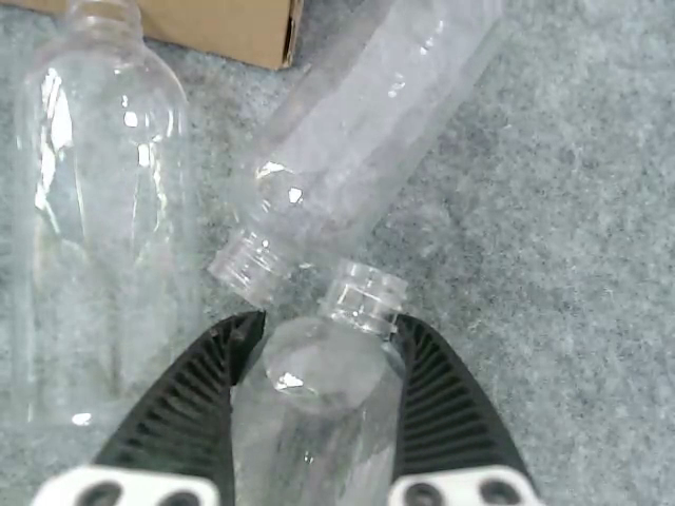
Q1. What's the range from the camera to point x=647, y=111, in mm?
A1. 186 millimeters.

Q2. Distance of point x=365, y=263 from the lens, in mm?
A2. 155 millimeters from the camera.

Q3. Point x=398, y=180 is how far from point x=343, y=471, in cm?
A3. Around 9.1 centimeters, point to point.

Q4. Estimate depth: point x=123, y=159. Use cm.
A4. It's about 14.4 centimeters away.

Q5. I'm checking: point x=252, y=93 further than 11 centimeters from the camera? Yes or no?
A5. yes

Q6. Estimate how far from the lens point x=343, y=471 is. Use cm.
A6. About 13.0 centimeters.

